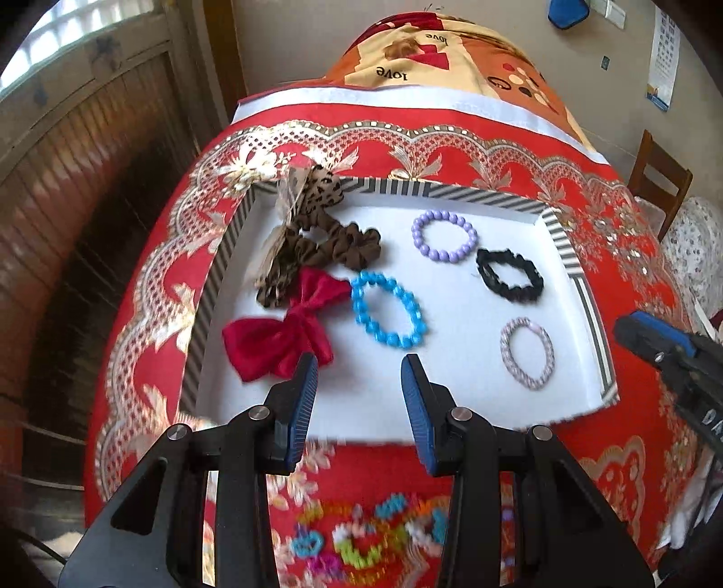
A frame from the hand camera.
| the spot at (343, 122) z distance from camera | 32.7 cm. |
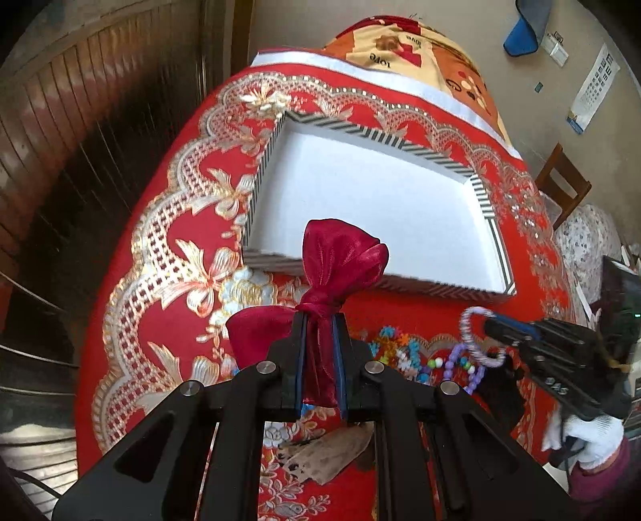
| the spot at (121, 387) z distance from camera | 14.7 cm. |
